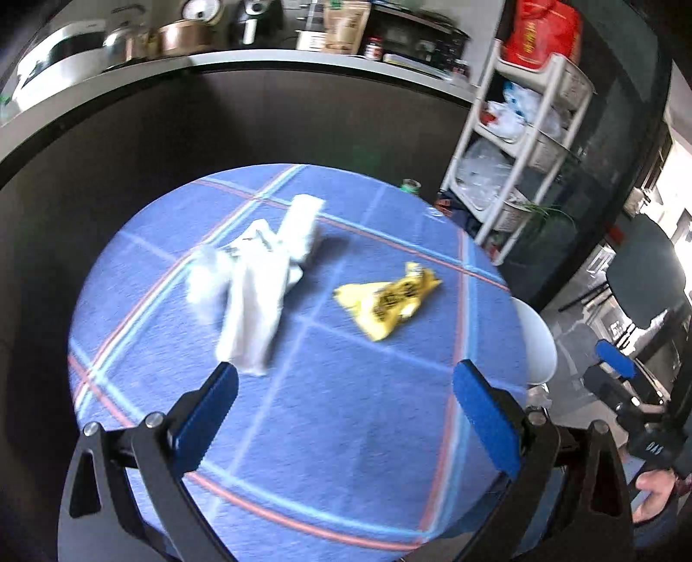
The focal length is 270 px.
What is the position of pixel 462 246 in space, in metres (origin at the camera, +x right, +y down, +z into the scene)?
(0.172, -0.062, 0.368)

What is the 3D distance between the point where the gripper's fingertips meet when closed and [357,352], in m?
0.102

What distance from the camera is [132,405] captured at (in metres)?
0.148

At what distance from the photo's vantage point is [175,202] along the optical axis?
1.052 ft

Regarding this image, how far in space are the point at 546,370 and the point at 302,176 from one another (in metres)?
0.568

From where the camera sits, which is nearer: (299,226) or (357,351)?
(357,351)

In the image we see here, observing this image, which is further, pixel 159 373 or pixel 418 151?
pixel 418 151

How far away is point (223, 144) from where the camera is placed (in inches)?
34.79

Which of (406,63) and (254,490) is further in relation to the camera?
(406,63)

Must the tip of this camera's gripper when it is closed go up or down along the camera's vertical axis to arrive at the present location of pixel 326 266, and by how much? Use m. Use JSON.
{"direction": "up", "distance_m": 0.058}

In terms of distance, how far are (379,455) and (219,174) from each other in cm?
45.7

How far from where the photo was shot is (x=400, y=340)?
9.66 inches

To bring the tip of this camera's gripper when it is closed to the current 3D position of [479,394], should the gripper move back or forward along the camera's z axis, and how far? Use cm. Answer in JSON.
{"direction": "back", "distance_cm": 4.6}

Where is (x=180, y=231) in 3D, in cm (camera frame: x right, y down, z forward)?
(-21.2, -7.2, 28.6)

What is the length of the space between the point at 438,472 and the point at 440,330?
14.3 cm

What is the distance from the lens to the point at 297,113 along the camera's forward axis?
34.02 inches

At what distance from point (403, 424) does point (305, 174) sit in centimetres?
40.3

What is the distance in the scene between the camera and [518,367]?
0.244m

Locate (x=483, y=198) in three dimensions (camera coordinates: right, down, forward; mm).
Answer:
(493, -324, 832)

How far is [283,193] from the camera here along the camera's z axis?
0.374 metres

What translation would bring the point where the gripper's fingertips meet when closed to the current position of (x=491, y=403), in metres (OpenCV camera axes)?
(0.050, 0.005, -0.054)

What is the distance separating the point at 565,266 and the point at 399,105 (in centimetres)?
89.3

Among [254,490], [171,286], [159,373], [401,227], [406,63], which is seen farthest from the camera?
[406,63]

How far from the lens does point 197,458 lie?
0.064m

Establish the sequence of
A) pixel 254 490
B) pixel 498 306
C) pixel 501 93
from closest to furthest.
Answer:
1. pixel 254 490
2. pixel 498 306
3. pixel 501 93

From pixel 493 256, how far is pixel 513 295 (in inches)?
7.41

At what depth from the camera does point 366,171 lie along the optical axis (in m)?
1.117
